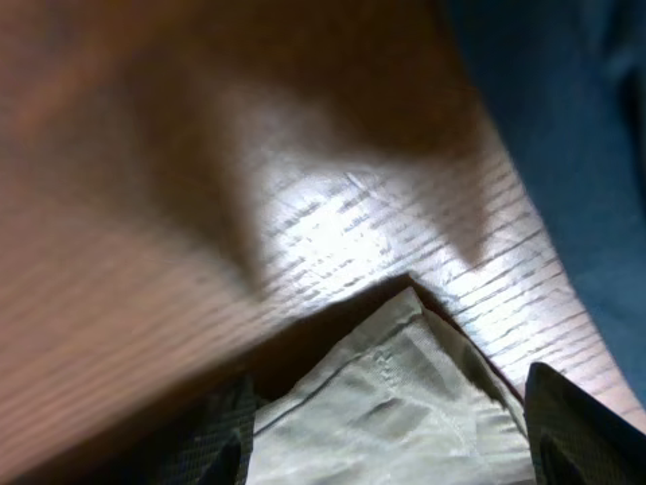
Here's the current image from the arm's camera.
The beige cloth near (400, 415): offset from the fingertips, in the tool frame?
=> 0.2 in right, 0.8 in down and 0.6 in forward
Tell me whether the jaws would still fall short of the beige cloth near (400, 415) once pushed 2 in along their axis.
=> nope
